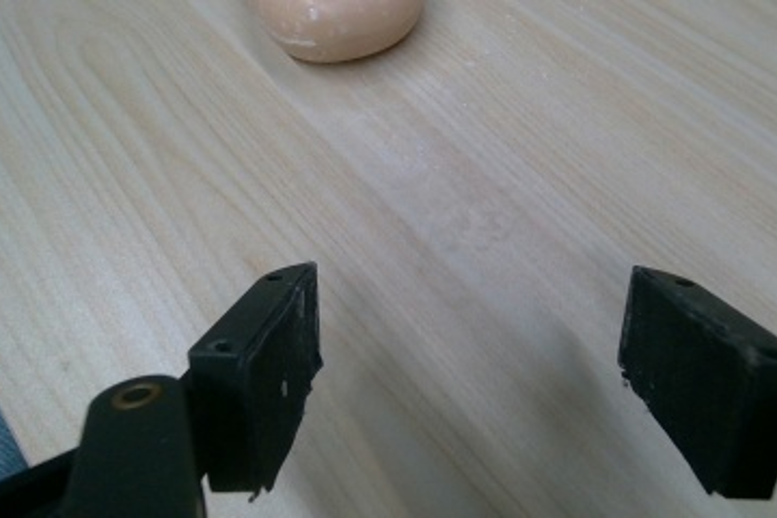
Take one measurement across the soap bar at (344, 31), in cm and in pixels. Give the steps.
True size: about 4.3 cm
Edge pixels: (268, 31), (411, 31)
Size in pixels = 411 - 268 = 143 px
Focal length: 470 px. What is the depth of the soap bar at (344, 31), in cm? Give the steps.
Depth = focal length * true size / size in pixels = 470 * 4.3 / 143 = 14.1 cm
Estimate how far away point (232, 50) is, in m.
0.156
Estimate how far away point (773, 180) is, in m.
0.135
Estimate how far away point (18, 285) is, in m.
0.127
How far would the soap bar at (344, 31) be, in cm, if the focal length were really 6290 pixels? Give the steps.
Depth = focal length * true size / size in pixels = 6290 * 4.3 / 143 = 189.1 cm
